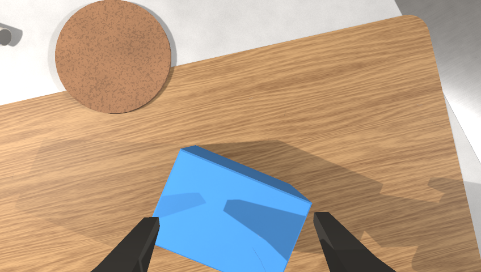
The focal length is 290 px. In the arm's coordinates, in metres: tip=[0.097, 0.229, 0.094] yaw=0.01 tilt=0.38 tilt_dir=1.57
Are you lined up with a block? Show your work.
Block: at (228, 214)
Spot straight below the gripper: (236, 202)
Offset right in the picture: about -0.004 m
Offset up in the picture: about -0.007 m
Picture right, in the arm's axes = (cos(yaw), sin(yaw)) = (cos(0.01), sin(0.01)) = (1.000, 0.010)
Picture up, in the arm's axes = (-sin(yaw), cos(yaw)) = (-0.010, 1.000)
Move = offset right * picture right + offset up * picture up = -0.004 * (1.000, 0.010) + (-0.007) * (-0.010, 1.000) = (-0.004, -0.007) m
New position = tip + move = (0.097, 0.229) + (-0.004, -0.007) = (0.093, 0.222) m
Distance to move = sqrt((-0.004)^2 + (-0.007)^2) = 0.008 m
Lined up (within 0.02 m)? 0.008 < 0.02, so yes
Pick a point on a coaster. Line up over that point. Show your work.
Coaster: at (113, 56)
Spot straight below the gripper: (236, 202)
Offset right in the picture: about -0.097 m
Offset up in the picture: about 0.107 m
Picture right, in the arm's axes = (cos(yaw), sin(yaw)) = (cos(0.01), sin(0.01)) = (1.000, 0.010)
Picture up, in the arm's axes = (-sin(yaw), cos(yaw)) = (-0.010, 1.000)
Move = offset right * picture right + offset up * picture up = -0.097 * (1.000, 0.010) + 0.107 * (-0.010, 1.000) = (-0.098, 0.106) m
New position = tip + move = (0.097, 0.229) + (-0.098, 0.106) = (-0.001, 0.335) m
Distance to move = sqrt((-0.098)^2 + 0.106^2) = 0.144 m
Lined up to begin with (within 0.02 m)? 0.144 >= 0.02, so no
